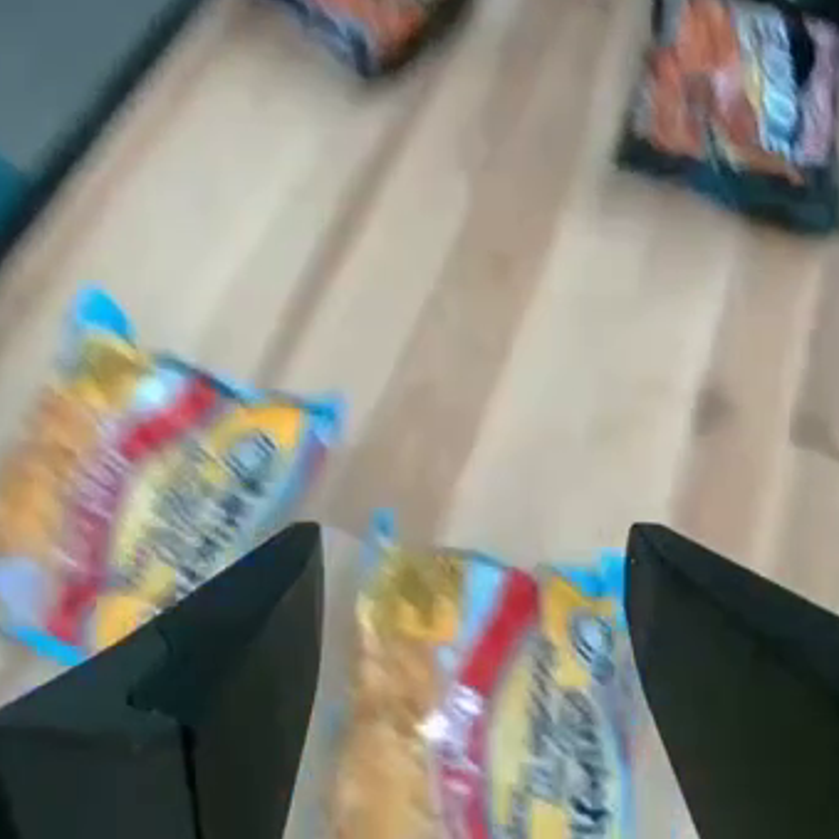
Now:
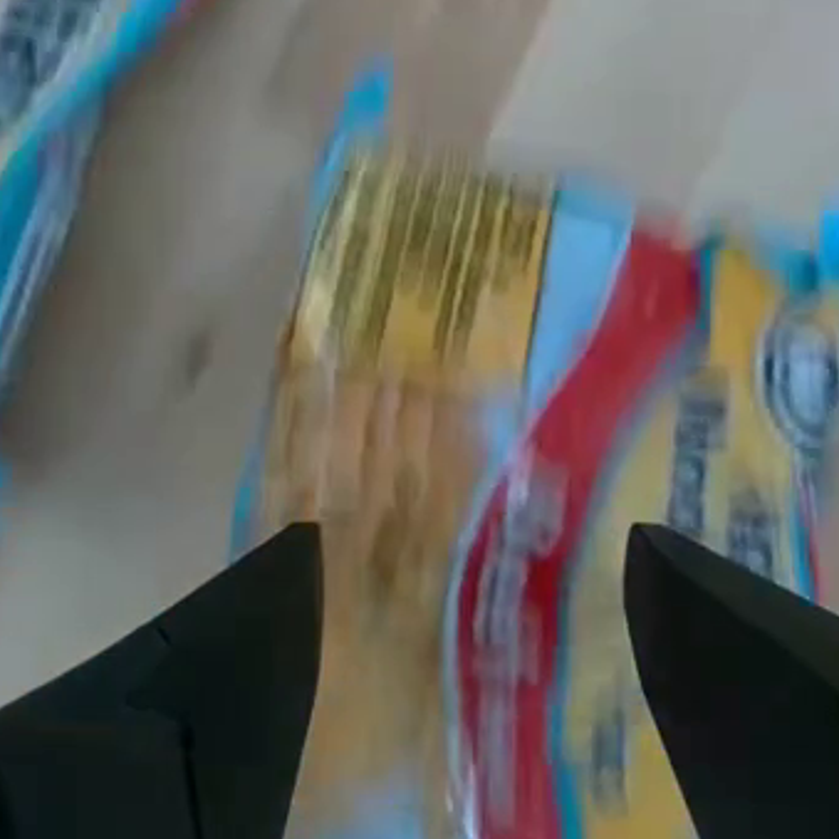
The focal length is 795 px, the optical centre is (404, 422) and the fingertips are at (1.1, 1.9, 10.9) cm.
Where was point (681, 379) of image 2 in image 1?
[533, 639]
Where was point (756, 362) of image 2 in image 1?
[568, 630]
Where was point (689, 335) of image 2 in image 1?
[535, 618]
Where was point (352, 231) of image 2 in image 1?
[384, 576]
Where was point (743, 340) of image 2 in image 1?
[561, 620]
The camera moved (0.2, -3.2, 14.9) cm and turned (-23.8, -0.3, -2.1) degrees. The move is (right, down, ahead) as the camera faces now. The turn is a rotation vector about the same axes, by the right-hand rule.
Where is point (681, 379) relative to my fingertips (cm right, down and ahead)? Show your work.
In image 1: (533, 639)
Lens distortion: small
Without the rotation = (533, 639) rotated by (23.8, 0.3, 2.1) degrees = (532, 307)
Shift in x = 532 - 681 = -149 px
Pixels from centre = 532 - 404 = 128 px
Depth = (focal length * move right - pixels from centre * move ahead) / shift = (795 * 0.2 - 128 * 14.9) / (-149) = (159 - 1907.2) / (-149) = -1748.2 / (-149) = 11.7 cm
Right of the camera = (x - centre x) * depth / focal length = (681 - 404) * 11.7 / 795 = 4.1 cm
Down from the camera = (y - centre y) * depth / focal length = (379 - 422) * 11.7 / 795 = -0.6 cm
Offset = (right, down, depth) - fingertips = (4.1, -0.6, 11.7) - (1.1, 1.9, 10.9) = (3.0, -2.5, 0.8) cm
Between the fingers? no
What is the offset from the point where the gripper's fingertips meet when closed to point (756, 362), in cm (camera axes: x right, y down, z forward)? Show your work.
In image 1: (568, 630)
Lens distortion: small
Without the rotation = (568, 630) rotated by (23.8, 0.3, 2.1) degrees = (567, 300)
Shift in x = 567 - 756 = -189 px
Pixels from centre = 567 - 404 = 163 px
Depth = (focal length * move right - pixels from centre * move ahead) / shift = (795 * 0.2 - 163 * 14.9) / (-189) = (159 - 2428.7) / (-189) = -2269.7 / (-189) = 12.0 cm
Right of the camera = (x - centre x) * depth / focal length = (756 - 404) * 12.0 / 795 = 5.3 cm
Down from the camera = (y - centre y) * depth / focal length = (362 - 422) * 12.0 / 795 = -0.9 cm
Offset = (right, down, depth) - fingertips = (5.3, -0.9, 12.0) - (1.1, 1.9, 10.9) = (4.2, -2.8, 1.1) cm
Between the fingers? no
